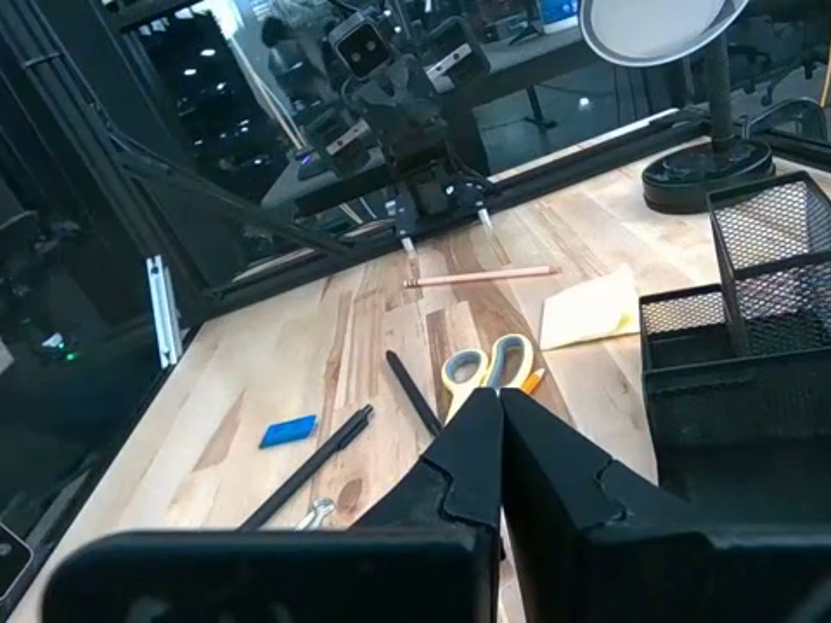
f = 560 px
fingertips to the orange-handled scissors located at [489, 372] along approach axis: 276 mm
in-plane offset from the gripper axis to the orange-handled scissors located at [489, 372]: 16 mm to the right, then 132 mm down
